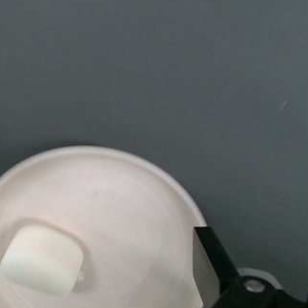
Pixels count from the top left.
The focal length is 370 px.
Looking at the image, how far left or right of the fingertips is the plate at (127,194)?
right 0.024 meters
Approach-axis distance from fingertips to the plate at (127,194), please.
roughly 0.147 meters
